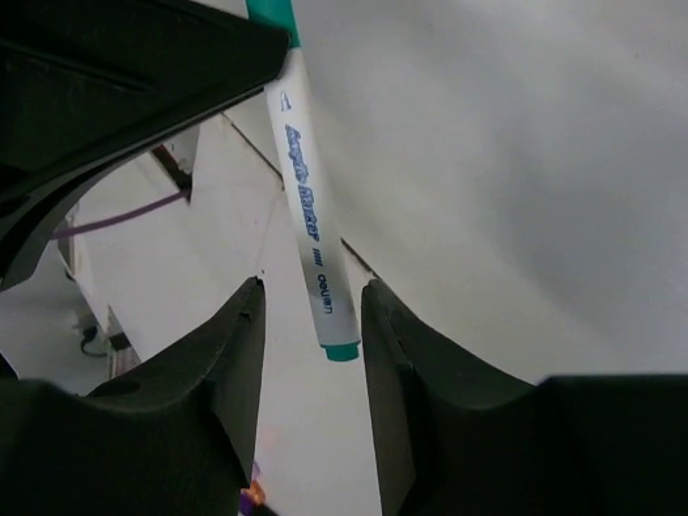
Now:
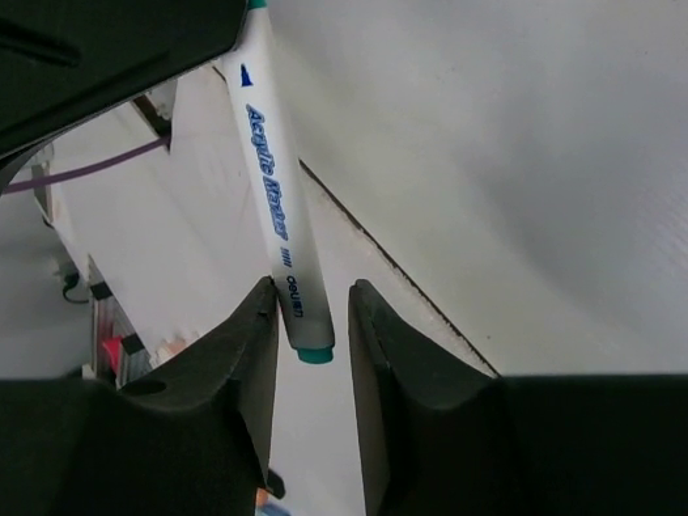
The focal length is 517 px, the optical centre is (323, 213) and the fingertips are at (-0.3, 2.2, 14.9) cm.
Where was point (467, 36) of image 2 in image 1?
[464, 82]
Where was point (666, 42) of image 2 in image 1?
[640, 88]
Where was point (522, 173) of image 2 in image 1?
[522, 203]
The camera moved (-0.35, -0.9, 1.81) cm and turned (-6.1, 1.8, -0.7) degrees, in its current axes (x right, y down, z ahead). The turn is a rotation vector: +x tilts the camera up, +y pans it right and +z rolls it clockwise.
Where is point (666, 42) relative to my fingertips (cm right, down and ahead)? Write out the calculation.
Match in image 1: (640, 88)
Lens distortion: small
Corrected for the turn = (640, 88) rotated by (6.1, -1.8, 0.7) degrees = (629, 35)
Shift in x = 629 - 666 = -37 px
Pixels from centre = 629 - 323 = 306 px
Depth = (focal length * move right - pixels from centre * move ahead) / shift = (517 * (-0.35) - 306 * 1.81) / (-37) = (-180.95 - 553.86) / (-37) = -734.81 / (-37) = 19.9 cm
Right of the camera ~ 13.4 cm
Down from the camera ~ -6.7 cm
Offset = (right, down, depth) - fingertips = (13.4, -6.7, 19.9) - (-0.3, 2.2, 14.9) = (13.7, -8.9, 5.0) cm
Between the fingers? no
